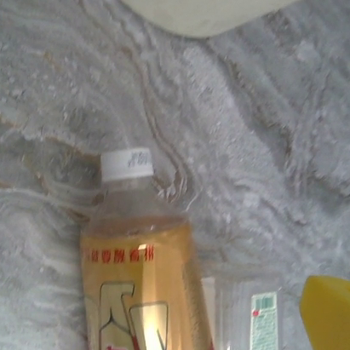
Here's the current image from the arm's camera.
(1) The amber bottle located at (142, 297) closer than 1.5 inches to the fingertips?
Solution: no
